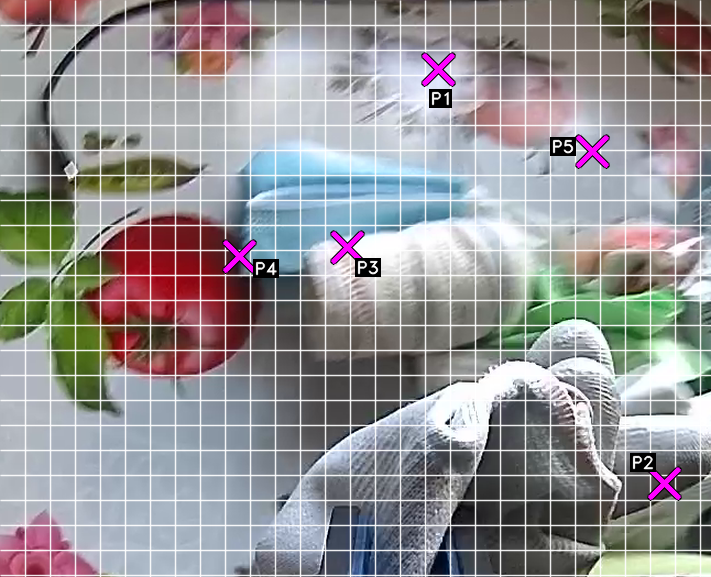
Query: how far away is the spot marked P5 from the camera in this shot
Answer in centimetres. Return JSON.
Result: {"answer_cm": 31.7}
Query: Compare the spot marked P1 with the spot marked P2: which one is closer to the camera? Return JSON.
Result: {"answer": "spot marked P2"}
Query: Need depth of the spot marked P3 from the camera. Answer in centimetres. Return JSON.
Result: {"answer_cm": 22.3}
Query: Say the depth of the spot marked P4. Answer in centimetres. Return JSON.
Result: {"answer_cm": 26.1}
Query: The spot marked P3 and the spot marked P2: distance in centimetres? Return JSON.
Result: {"answer_cm": 12.3}
